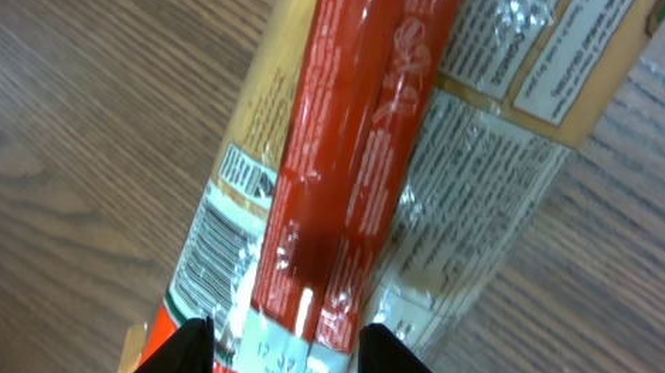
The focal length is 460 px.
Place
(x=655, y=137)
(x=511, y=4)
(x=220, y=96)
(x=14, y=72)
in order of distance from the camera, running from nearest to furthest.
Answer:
(x=511, y=4), (x=655, y=137), (x=220, y=96), (x=14, y=72)

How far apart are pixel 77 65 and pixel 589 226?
7.20 inches

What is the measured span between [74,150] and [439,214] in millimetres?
150

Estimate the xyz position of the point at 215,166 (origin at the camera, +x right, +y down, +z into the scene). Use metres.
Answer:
(-0.035, -0.006, 0.133)

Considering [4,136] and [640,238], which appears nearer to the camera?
[640,238]

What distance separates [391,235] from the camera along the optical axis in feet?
0.365

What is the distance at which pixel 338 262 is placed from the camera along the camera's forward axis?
0.107 metres

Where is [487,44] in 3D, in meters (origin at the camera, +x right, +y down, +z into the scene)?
(0.031, -0.029, 0.097)

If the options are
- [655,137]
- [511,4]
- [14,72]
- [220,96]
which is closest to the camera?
[511,4]

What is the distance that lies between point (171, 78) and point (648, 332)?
16.2 centimetres

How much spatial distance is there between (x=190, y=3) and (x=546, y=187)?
0.402ft

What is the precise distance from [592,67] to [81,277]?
0.199 m

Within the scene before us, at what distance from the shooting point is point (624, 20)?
9.5 cm

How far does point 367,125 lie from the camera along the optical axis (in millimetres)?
98

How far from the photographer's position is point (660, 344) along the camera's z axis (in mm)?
129

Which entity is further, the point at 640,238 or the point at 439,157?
the point at 640,238

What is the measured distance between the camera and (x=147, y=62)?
0.160 m

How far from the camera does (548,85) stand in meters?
0.098

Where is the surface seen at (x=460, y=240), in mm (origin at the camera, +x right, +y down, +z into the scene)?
(29, 13, 110)

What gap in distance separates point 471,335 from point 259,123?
0.294 ft

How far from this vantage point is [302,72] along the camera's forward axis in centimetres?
10.3

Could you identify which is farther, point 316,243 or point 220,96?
point 220,96

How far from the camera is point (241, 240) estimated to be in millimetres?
127
